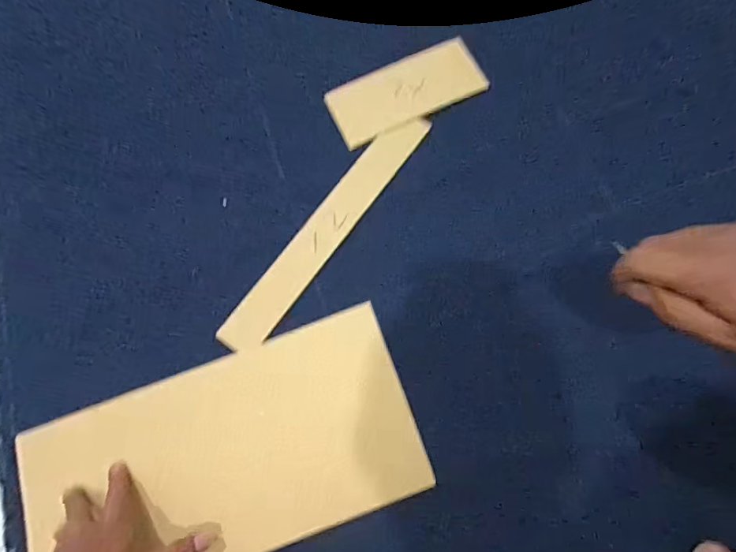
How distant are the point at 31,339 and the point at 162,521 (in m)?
0.29

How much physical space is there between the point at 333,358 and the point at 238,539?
0.686ft

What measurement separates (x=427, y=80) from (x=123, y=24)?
0.45 metres

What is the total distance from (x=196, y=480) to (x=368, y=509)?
19.1 cm

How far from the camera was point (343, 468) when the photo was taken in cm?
49.2

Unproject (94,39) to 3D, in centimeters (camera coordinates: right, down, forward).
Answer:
(-38.3, -33.6, 67.1)

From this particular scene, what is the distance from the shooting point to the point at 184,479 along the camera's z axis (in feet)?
1.67

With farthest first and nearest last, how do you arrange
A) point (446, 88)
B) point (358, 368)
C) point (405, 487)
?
point (446, 88)
point (358, 368)
point (405, 487)

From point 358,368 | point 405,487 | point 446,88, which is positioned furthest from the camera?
point 446,88

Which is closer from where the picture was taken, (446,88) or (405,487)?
(405,487)

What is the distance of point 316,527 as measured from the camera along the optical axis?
0.48m

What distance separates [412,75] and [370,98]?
7.1 centimetres

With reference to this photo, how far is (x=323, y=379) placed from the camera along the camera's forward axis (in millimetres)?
522

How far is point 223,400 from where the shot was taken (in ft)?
1.74

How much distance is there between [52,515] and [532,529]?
0.51m

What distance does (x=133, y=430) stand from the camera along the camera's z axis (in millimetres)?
525

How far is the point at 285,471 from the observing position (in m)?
0.50

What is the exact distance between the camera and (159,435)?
0.52 metres

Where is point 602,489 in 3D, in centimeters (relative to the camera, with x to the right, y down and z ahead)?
(25.8, 23.5, 46.1)

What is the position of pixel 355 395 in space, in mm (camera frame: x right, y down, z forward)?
(-12, 136, 506)

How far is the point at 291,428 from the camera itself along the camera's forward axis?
51.7 cm

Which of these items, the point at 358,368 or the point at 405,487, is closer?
the point at 405,487
